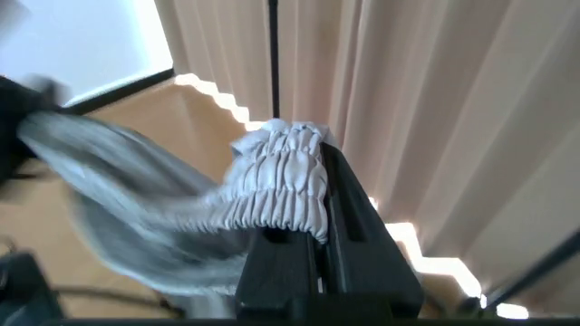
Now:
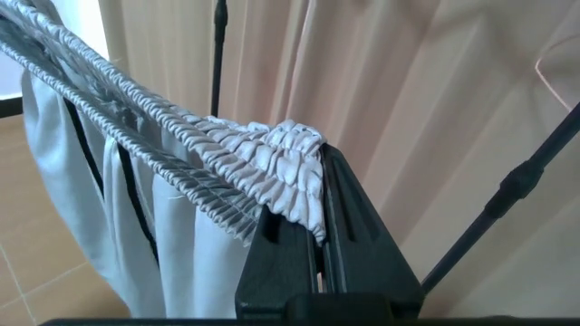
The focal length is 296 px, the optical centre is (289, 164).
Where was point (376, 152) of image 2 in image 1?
[466, 108]
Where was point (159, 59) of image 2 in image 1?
[213, 34]
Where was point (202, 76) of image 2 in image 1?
[258, 46]
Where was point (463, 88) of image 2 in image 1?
out of view
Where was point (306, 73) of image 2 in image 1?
[375, 25]
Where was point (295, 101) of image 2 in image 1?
[363, 59]
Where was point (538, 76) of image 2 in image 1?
out of view
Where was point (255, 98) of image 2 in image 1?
[316, 61]
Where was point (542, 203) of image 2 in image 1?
out of view
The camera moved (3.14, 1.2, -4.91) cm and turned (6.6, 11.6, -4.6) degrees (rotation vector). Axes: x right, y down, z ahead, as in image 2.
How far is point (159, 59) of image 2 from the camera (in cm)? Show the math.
Same point in image 1: (213, 34)
Lens distortion: small
With the camera's turn undone = (213, 34) rotated by (-6.6, -11.6, 4.6) degrees = (160, 57)
Parallax in y = 57 - 59 = -2 px, too small to triangulate
Depth ~ 121.5 cm
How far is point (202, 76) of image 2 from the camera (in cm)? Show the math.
Same point in image 1: (258, 46)
Lens distortion: small
With the camera's turn undone = (258, 46) rotated by (-6.6, -11.6, 4.6) degrees = (206, 76)
Parallax in x = 206 - 202 = 4 px, too small to triangulate
Depth ~ 109.5 cm
